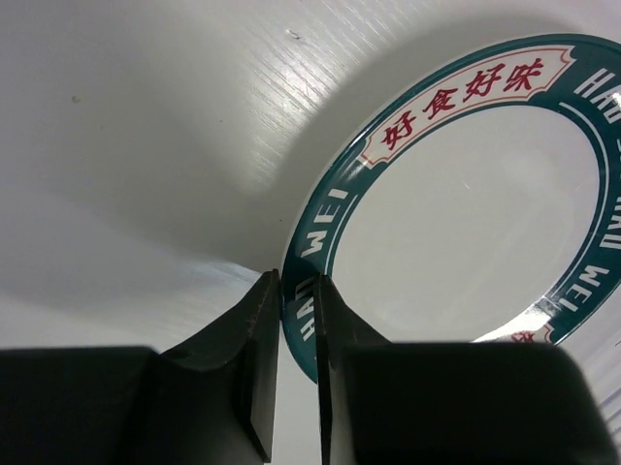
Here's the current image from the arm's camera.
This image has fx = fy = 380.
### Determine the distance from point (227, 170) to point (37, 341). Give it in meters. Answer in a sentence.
A straight line from point (227, 170) to point (37, 341) would be 0.097 m long.

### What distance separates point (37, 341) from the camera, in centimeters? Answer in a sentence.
The distance from the camera to point (37, 341) is 14.0 cm.

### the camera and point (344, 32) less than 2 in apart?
No.

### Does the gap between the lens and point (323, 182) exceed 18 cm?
No.

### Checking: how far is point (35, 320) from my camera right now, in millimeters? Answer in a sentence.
In camera coordinates, point (35, 320) has a depth of 135 mm.

